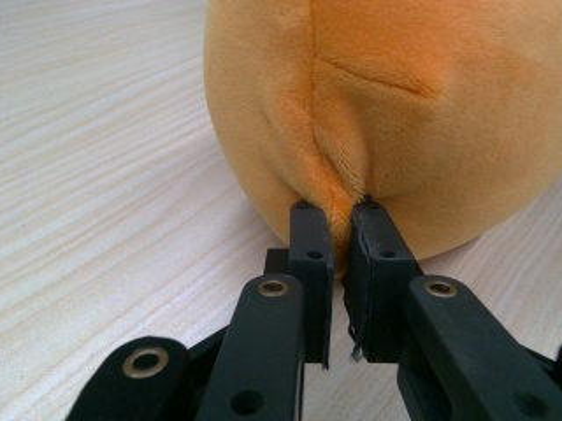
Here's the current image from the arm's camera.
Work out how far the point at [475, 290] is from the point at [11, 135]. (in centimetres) Just about 23 centimetres.
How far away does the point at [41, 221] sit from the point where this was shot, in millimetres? I'd estimate 161 millimetres.
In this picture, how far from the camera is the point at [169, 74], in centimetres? The depth is 25 centimetres.
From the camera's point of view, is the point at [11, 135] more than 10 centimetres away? yes
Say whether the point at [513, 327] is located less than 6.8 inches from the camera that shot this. yes
